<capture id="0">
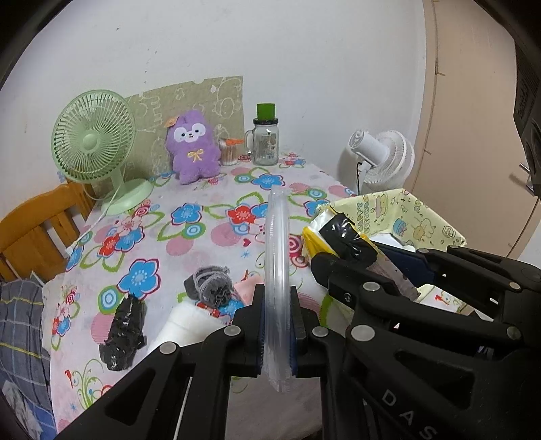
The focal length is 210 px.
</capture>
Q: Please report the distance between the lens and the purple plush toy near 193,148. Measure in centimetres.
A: 49.5 cm
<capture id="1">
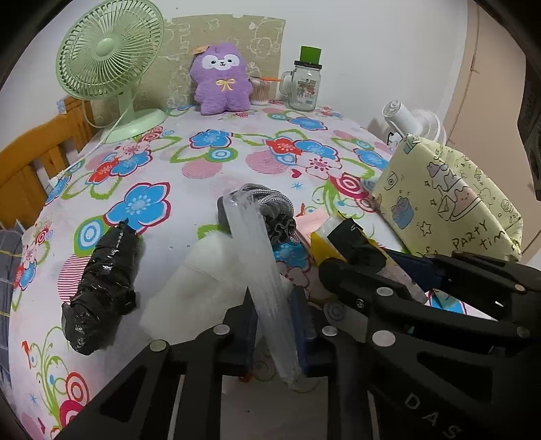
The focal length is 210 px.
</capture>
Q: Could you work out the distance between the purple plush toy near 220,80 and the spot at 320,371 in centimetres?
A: 51.7 cm
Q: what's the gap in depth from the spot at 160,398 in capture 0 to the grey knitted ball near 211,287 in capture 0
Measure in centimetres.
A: 20.2 cm
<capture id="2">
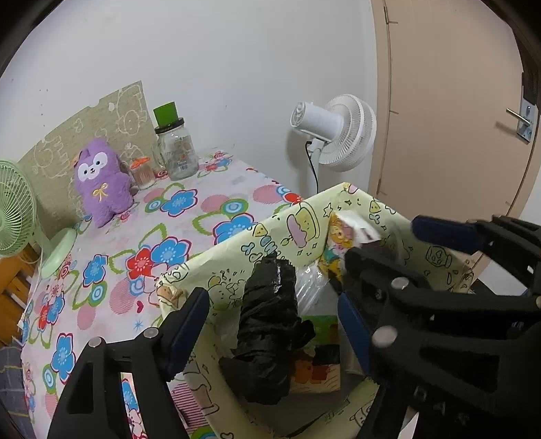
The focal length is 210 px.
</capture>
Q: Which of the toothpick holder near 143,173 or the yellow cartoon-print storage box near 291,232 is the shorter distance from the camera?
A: The yellow cartoon-print storage box
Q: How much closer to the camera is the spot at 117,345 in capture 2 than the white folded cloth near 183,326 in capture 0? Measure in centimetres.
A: 14.6 cm
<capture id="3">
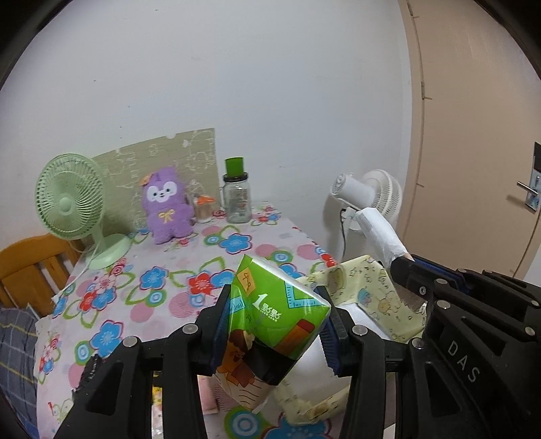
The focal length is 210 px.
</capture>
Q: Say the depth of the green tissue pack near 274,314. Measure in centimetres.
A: 9.0 cm
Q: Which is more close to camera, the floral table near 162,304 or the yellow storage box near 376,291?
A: The yellow storage box
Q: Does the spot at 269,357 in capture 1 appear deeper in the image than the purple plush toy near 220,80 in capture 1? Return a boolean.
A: False
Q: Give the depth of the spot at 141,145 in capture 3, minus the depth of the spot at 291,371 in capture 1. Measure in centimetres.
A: 41.5 cm
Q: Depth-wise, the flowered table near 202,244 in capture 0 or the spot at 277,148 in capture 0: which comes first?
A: The flowered table near 202,244 in capture 0
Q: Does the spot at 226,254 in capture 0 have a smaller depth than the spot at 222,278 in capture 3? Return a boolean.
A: True
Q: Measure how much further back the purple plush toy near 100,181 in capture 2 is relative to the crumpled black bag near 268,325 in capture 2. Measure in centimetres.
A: 23.6 cm
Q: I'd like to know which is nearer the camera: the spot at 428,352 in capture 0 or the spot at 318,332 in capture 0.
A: The spot at 428,352 in capture 0
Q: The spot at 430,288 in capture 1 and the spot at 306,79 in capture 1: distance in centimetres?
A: 53.4 cm
